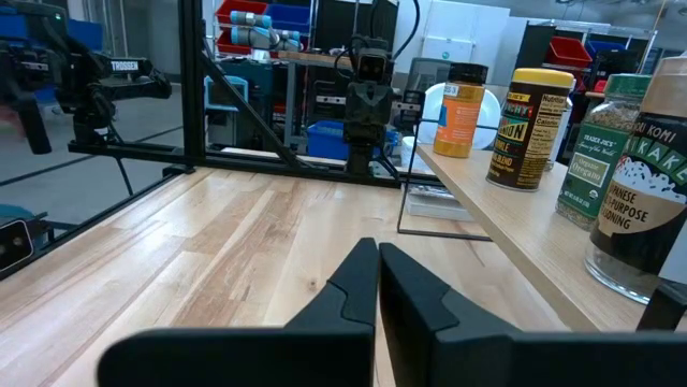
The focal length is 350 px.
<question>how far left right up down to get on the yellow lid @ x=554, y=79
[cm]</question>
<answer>right: 16.6; up: 4.6</answer>
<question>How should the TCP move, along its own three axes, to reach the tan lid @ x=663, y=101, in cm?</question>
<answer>right: 13.1; up: 4.1; forward: 6.3</answer>
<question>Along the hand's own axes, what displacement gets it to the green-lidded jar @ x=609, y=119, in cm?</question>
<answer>right: 17.1; up: 2.2; forward: 14.5</answer>
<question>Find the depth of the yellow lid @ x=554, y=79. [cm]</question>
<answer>29.1</answer>
